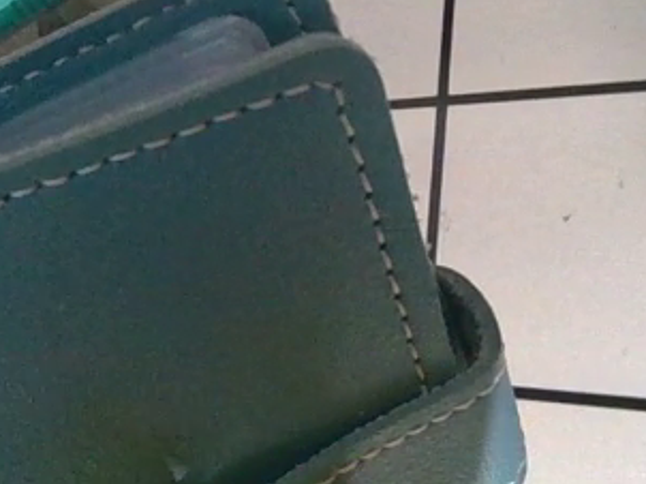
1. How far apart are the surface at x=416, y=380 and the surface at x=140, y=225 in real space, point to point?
My estimate is 1.2 in.
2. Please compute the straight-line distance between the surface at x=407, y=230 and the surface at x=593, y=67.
Close to 9.3 in.
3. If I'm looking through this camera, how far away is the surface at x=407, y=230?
Roughly 2.8 in from the viewpoint.
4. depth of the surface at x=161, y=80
Close to 3.0 in.
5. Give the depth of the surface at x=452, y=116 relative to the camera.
About 12.0 in from the camera.
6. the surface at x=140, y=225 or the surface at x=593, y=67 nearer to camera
Looks like the surface at x=140, y=225.
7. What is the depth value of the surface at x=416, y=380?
3.2 in from the camera.
